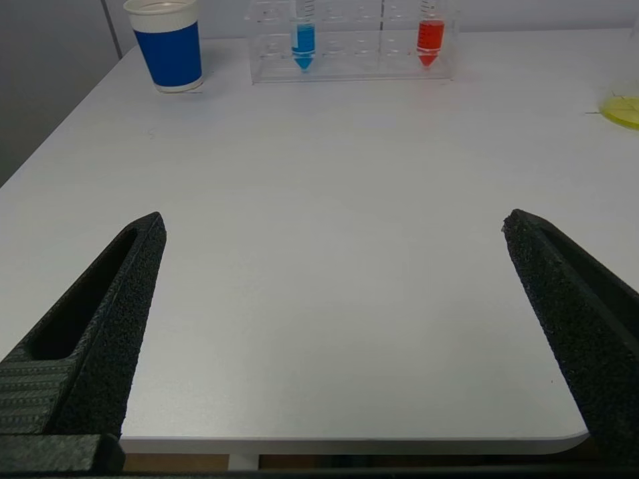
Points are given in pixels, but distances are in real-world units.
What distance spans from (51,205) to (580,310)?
37.7 centimetres

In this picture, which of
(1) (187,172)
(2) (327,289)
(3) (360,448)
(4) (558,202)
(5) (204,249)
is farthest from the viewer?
(1) (187,172)

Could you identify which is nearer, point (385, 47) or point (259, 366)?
point (259, 366)

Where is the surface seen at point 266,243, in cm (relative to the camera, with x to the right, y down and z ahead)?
(-3.8, 0.3, 30.8)

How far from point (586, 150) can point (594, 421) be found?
373 mm

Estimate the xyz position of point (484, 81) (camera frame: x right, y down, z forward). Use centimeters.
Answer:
(18.9, -18.1, 49.9)

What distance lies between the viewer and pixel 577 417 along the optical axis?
0.696 ft

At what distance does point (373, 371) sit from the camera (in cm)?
23.3

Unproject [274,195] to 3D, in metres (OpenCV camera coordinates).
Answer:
(-0.037, -0.035, 0.348)

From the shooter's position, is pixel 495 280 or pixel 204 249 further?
pixel 204 249

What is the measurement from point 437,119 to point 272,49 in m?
0.217

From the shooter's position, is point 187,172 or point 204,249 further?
point 187,172

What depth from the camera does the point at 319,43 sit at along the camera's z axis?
0.528 metres

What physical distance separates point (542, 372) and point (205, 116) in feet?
1.252

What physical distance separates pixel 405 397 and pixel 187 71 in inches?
16.81

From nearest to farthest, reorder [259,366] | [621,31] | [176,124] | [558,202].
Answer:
[259,366] → [558,202] → [176,124] → [621,31]

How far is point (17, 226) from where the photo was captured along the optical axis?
327 millimetres

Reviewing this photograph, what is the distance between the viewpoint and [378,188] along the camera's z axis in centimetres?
35.2

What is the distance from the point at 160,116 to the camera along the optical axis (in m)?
0.454

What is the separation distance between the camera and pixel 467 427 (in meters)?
0.210

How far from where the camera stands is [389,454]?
0.688ft

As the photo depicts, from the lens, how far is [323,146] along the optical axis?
0.400 metres

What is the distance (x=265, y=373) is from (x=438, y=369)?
0.305ft
